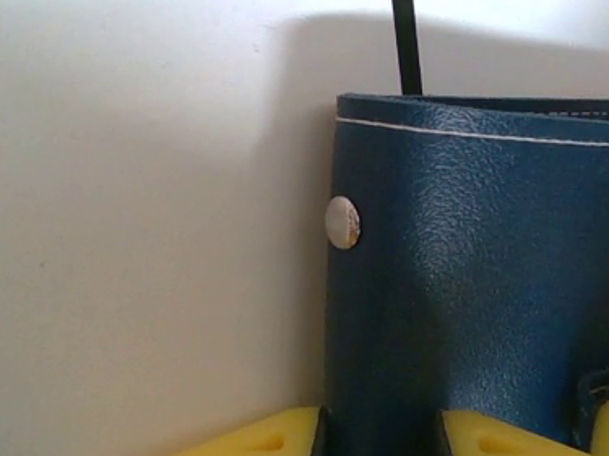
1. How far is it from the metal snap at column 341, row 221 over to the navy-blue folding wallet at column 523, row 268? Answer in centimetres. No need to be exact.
3 centimetres
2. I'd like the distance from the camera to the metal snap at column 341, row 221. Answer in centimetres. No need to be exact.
8 centimetres
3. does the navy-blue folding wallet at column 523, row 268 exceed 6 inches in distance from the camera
nope
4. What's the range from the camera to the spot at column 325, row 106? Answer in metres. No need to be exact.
0.09 metres
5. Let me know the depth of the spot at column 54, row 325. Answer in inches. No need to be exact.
3 inches
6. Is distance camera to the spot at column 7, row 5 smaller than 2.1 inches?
nope
